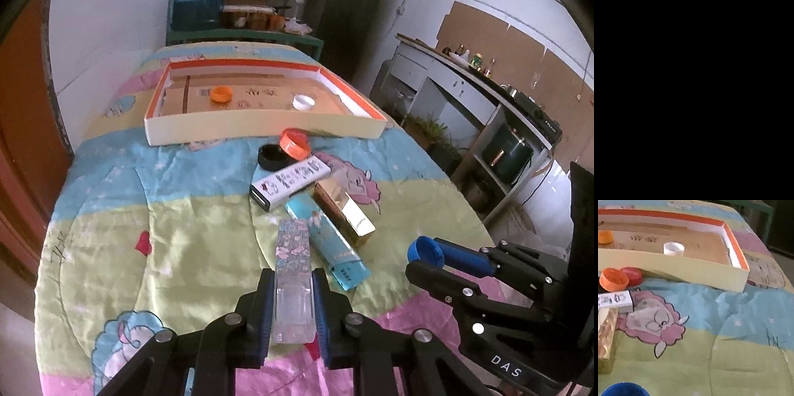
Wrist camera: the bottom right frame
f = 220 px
Depth estimate for the surface at [780, 347], please. (in cm) Round it. Reply in plain English. -> About 22 centimeters from the camera.
Depth estimate for the surface at [659, 355], please. (in cm) Round it. Reply in plain English. -> About 17 centimeters from the camera.
Depth estimate for the surface at [718, 222], please. (in cm) Round it. Reply in plain English. -> About 45 centimeters from the camera.
Depth estimate for the surface at [693, 393], please. (in cm) Round it. Reply in plain English. -> About 15 centimeters from the camera.
Depth estimate for the surface at [673, 222], please. (in cm) Round it. Reply in plain English. -> About 45 centimeters from the camera.
Depth estimate for the surface at [607, 254], please. (in cm) Round it. Reply in plain English. -> About 25 centimeters from the camera.
